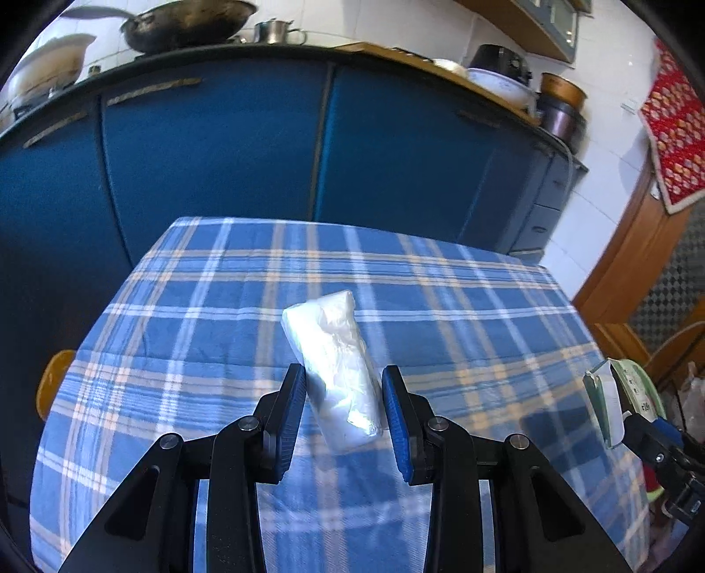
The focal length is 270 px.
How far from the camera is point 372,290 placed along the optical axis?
254mm

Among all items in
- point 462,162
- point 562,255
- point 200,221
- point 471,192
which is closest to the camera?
point 200,221

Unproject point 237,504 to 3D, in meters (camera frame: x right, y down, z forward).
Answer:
(-0.024, 0.045, 0.044)

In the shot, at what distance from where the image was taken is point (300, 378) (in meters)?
0.106

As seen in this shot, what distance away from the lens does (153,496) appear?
0.132ft

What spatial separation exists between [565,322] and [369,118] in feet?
1.490

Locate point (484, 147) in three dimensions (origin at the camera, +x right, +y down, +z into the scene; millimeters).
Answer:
(351, -390, 548)

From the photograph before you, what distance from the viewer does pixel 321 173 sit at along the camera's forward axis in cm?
46.2

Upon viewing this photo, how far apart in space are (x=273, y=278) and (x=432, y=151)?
0.479m

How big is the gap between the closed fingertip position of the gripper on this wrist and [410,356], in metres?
0.090

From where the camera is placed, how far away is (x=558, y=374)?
20.5 cm

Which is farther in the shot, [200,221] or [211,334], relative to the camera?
[200,221]

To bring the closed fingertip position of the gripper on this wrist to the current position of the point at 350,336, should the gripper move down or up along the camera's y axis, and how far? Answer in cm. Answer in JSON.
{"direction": "up", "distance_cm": 1.9}

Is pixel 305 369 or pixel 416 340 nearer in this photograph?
pixel 305 369

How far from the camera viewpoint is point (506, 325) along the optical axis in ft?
0.809

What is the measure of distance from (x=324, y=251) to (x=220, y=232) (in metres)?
0.128

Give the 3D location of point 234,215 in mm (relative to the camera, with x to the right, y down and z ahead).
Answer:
(-203, -155, 448)

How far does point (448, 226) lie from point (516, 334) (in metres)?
0.540

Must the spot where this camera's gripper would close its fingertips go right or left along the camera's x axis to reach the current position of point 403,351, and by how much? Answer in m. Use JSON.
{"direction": "right", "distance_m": 0.045}

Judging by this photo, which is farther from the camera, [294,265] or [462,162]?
[462,162]

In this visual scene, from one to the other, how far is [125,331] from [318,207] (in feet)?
1.375

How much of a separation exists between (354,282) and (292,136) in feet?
0.999

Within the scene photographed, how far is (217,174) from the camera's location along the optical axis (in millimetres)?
380

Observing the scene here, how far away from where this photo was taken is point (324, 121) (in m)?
0.393

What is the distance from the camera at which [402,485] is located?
133 millimetres

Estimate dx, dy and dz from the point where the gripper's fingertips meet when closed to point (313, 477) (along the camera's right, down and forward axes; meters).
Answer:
(-0.019, 0.066, 0.001)

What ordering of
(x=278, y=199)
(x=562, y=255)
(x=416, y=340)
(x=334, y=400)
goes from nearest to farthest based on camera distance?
(x=334, y=400) → (x=416, y=340) → (x=278, y=199) → (x=562, y=255)
